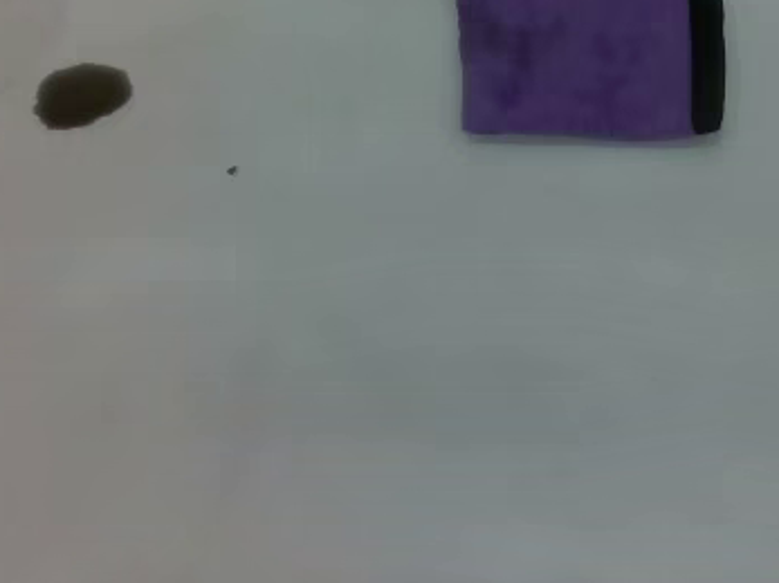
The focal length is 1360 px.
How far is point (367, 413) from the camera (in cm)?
52.0
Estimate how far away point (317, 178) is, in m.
0.576
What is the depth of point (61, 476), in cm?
51.4
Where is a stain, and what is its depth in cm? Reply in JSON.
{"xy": [77, 95], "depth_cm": 60.6}
